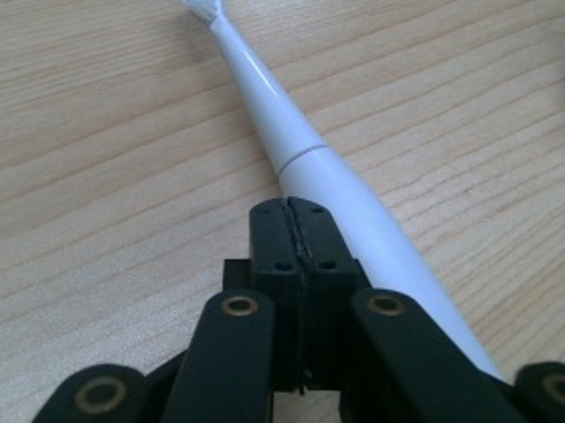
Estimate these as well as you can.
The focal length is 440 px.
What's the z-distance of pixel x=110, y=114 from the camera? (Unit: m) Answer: That's 0.132 metres.
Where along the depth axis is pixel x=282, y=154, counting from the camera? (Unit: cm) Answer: Roughly 10.6 centimetres.
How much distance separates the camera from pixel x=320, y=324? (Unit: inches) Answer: I'd estimate 3.0 inches.
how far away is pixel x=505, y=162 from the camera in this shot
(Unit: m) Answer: Maybe 0.145 metres.
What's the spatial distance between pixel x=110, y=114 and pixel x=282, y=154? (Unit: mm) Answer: It's about 61 millimetres.
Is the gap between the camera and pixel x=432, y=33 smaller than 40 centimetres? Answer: yes
